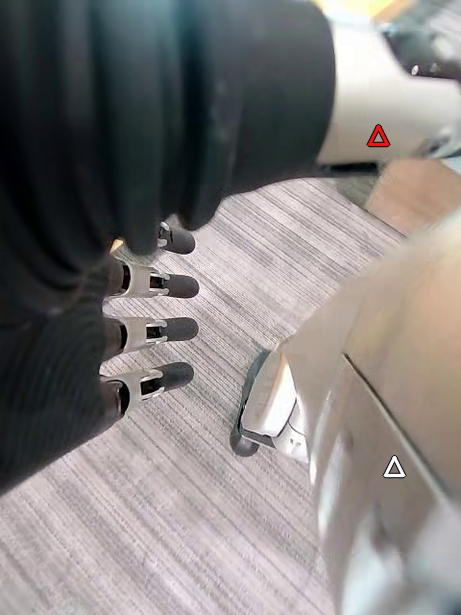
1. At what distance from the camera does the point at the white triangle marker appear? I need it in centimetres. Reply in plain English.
The camera is 8.1 cm from the point at the white triangle marker.
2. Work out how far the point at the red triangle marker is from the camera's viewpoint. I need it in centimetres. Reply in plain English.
About 6.1 cm from the camera.
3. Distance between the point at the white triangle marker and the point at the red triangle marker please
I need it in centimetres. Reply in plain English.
It comes to 8.5 cm.
